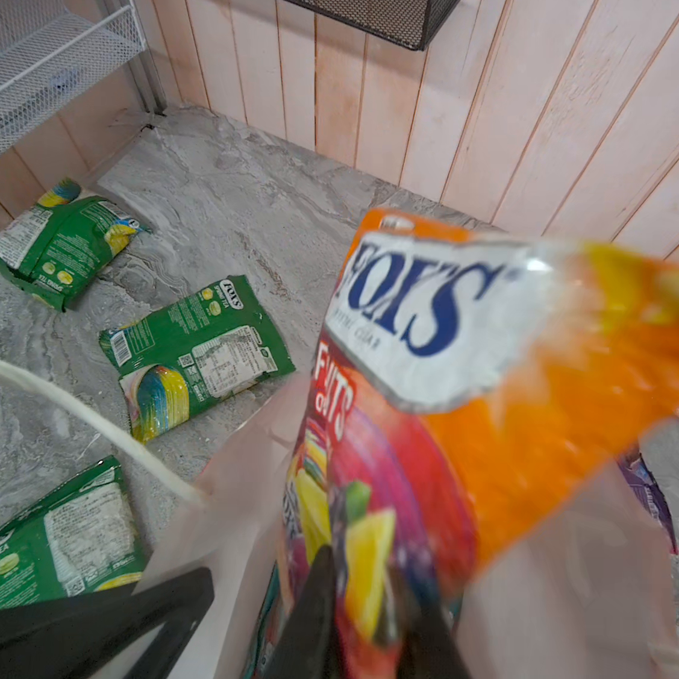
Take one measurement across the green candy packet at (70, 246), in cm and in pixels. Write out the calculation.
Physical size ≈ 10.8 cm
Opposite edges: (31, 207), (96, 273)
Size in the image = √((96 - 31)² + (273 - 207)²) = 93 px
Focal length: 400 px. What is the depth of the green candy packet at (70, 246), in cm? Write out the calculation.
Distance = focal length × physical size / size in the image = 400 × 10.8 / 93 = 46.5 cm
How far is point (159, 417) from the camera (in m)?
0.396
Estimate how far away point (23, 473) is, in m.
0.385
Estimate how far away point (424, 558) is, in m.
0.065
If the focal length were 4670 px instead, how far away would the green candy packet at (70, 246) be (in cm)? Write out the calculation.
Distance = focal length × physical size / size in the image = 4670 × 10.8 / 93 = 542.3 cm
